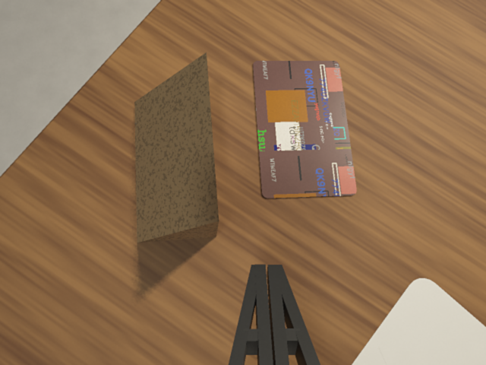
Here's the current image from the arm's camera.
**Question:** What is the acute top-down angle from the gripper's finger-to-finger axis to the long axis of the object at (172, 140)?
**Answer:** Roughly 85°.

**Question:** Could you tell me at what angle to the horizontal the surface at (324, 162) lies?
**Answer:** Roughly 0°.

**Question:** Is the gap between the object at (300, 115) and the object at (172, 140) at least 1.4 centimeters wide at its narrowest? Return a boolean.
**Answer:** True

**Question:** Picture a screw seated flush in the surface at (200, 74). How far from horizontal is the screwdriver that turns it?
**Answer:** Roughly 42°.

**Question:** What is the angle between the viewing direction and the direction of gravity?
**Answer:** Roughly 17°.

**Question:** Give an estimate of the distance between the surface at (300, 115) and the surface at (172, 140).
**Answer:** Roughly 8.0 centimeters.

